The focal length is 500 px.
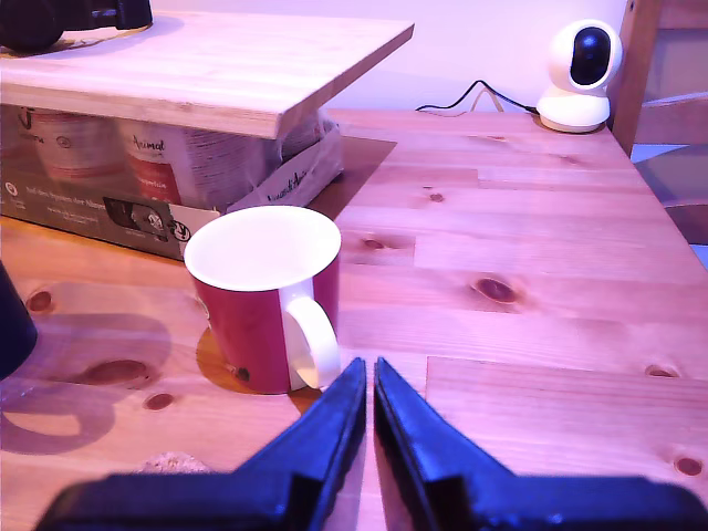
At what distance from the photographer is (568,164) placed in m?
0.582

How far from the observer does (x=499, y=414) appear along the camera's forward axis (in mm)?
287

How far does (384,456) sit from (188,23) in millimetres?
549

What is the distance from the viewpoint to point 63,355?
1.084 feet

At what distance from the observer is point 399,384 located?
0.112 m

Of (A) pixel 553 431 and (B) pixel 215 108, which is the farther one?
(B) pixel 215 108

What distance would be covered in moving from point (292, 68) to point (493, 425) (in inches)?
11.38

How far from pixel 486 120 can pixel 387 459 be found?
0.680 m

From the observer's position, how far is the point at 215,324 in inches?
11.00

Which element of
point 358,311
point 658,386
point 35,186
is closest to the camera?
point 658,386

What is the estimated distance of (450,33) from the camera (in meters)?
0.739

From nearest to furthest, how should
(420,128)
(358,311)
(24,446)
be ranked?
(24,446)
(358,311)
(420,128)

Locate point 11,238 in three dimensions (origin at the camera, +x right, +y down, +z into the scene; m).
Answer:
(-0.311, -0.024, 0.451)

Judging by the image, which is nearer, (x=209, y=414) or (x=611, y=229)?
(x=209, y=414)

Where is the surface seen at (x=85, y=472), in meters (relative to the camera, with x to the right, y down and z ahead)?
(-0.142, 0.108, 0.262)

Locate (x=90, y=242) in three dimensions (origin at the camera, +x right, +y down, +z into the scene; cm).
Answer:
(-23.6, -2.0, 44.1)

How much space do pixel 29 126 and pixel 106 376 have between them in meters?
0.232

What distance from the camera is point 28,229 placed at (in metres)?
0.463

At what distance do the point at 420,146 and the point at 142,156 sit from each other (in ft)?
1.186

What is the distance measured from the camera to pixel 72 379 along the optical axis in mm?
314

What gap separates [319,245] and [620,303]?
0.228 meters

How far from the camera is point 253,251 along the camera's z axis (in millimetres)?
304

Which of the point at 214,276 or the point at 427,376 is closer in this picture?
the point at 214,276
